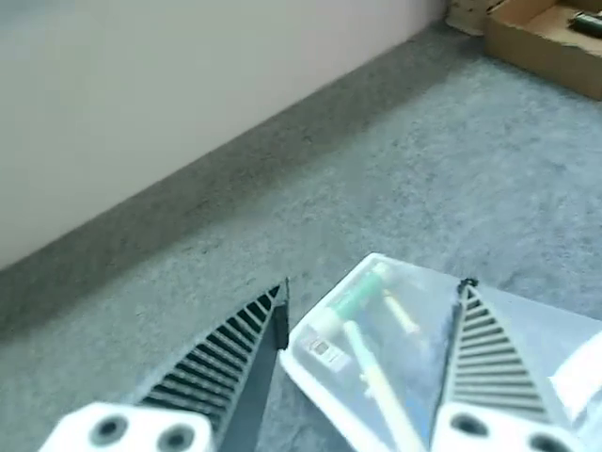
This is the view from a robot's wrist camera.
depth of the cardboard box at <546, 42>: 50.2 centimeters
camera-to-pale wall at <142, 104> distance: 45.3 centimeters
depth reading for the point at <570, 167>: 43.1 centimeters
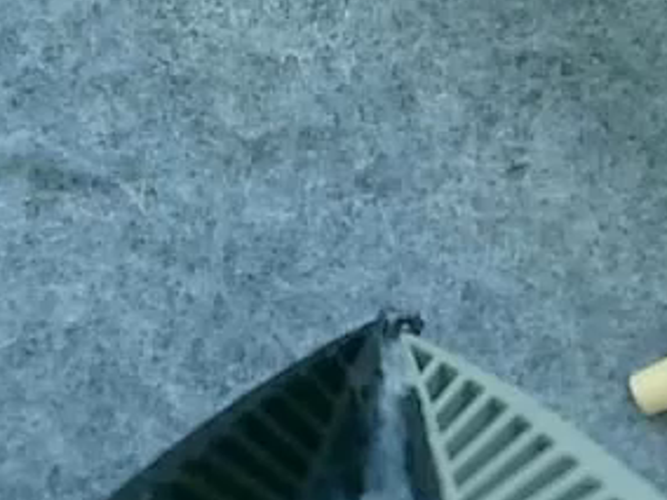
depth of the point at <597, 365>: 13.8 centimeters
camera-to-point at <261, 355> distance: 14.8 centimeters
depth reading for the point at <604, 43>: 14.1 centimeters
